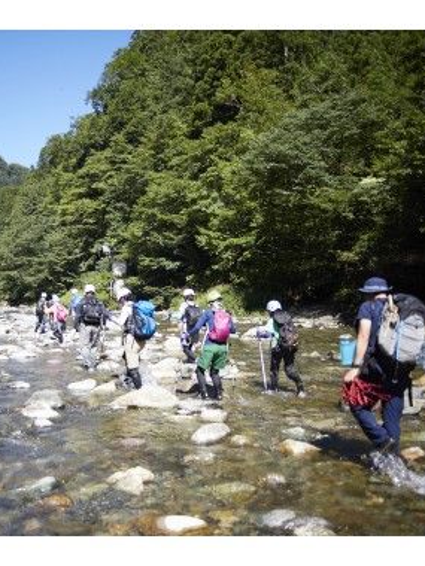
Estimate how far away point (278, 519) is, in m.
4.613
